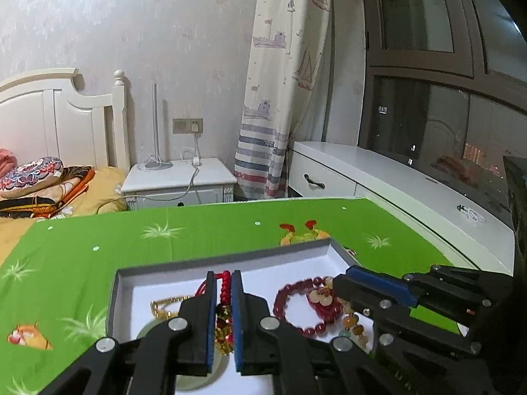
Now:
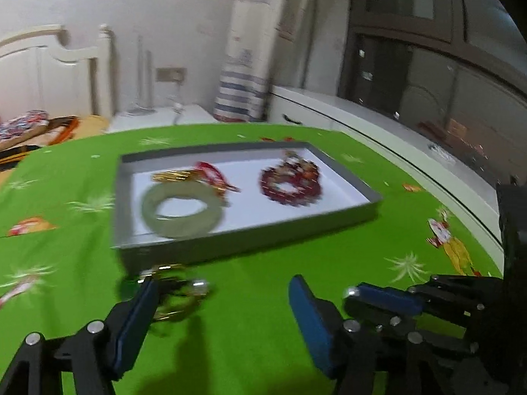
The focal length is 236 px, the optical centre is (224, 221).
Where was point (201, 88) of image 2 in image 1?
[219, 140]
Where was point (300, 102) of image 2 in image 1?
[321, 161]
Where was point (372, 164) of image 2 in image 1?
[400, 245]
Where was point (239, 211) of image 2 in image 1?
hidden
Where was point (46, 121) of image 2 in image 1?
[60, 172]
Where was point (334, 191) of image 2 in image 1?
hidden
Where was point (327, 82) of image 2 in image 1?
[348, 131]
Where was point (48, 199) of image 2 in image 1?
[45, 305]
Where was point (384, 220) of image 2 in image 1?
hidden
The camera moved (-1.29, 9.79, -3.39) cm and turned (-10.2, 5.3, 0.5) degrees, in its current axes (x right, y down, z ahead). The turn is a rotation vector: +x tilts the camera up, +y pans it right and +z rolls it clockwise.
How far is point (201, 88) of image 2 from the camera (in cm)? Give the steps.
In image 1: (219, 140)
Lens distortion: too large to triangulate
Depth by eye ~ 128.3 cm
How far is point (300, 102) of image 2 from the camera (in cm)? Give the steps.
In image 1: (321, 161)
Lens distortion: too large to triangulate
Depth by eye ~ 75.1 cm
